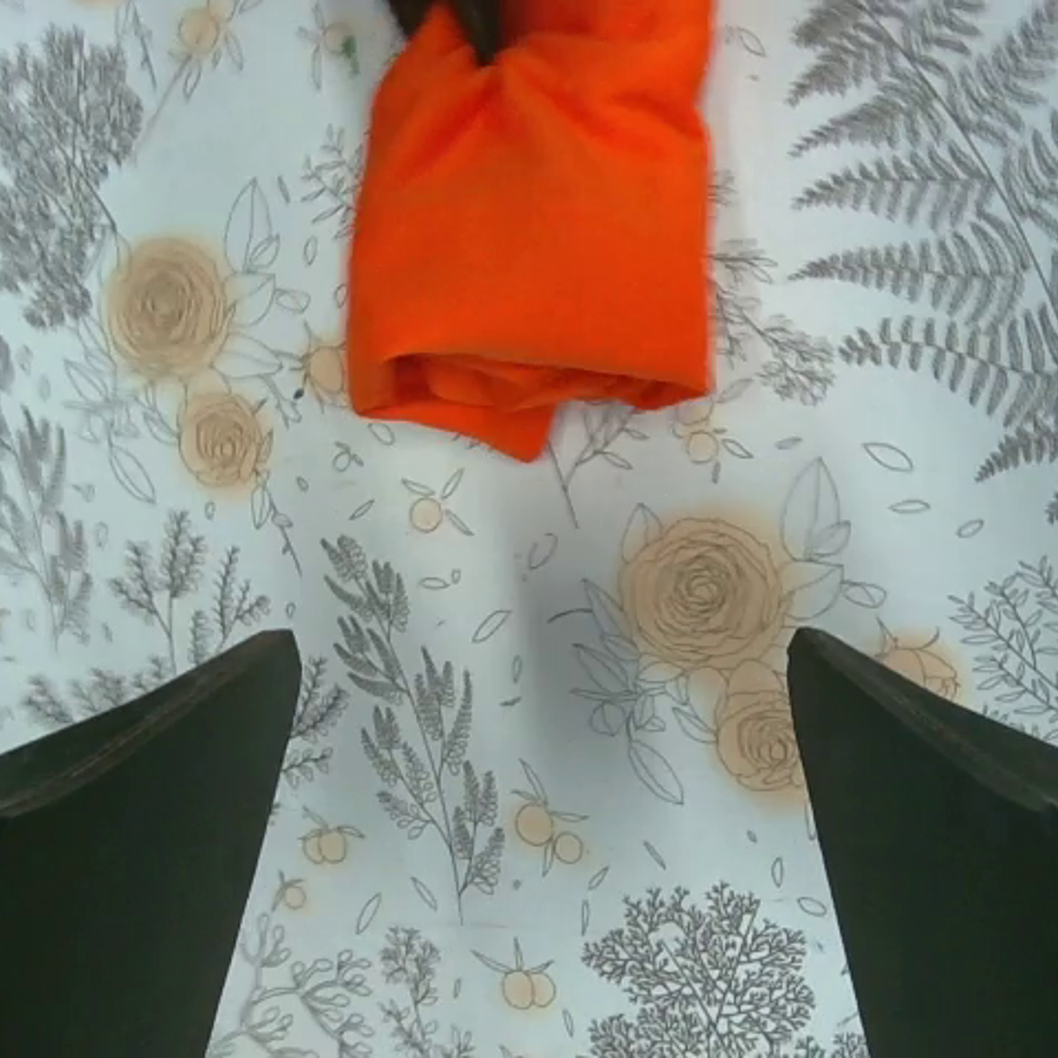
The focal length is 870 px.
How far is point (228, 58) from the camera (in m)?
0.24
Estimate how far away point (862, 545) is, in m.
0.22
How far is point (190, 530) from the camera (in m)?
0.25
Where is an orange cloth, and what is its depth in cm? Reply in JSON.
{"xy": [527, 281], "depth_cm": 16.8}
